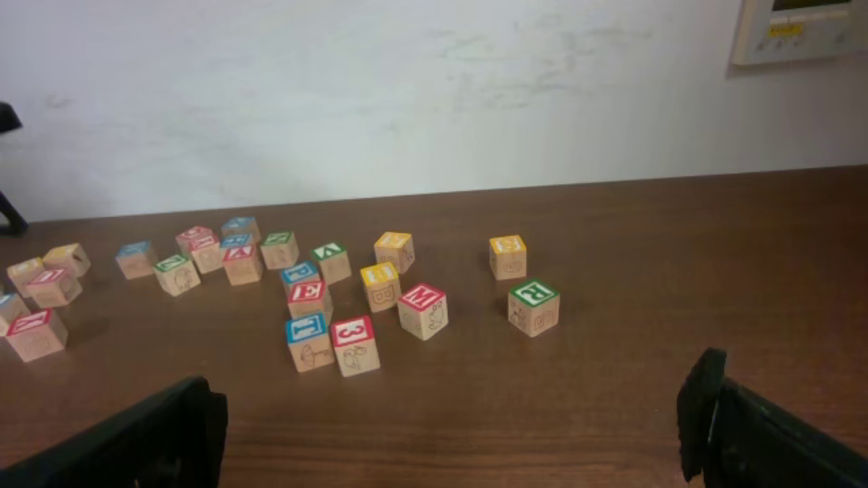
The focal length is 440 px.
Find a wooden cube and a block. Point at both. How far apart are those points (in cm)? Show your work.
Wooden cube: pixel (308, 340), depth ≈ 33.3 cm
Block: pixel (535, 298), depth ≈ 34.6 cm
Difference in the image plane ≈ 17.7 cm
Depth difference = 34.6 − 33.3 = 1.3 cm
Straight-line distance = √(difference in the image plane² + depth difference²) = √(17.7² + 1.3²) = 17.7 cm
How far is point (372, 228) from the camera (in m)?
0.554
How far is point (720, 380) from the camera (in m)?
0.085
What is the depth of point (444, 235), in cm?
51.8
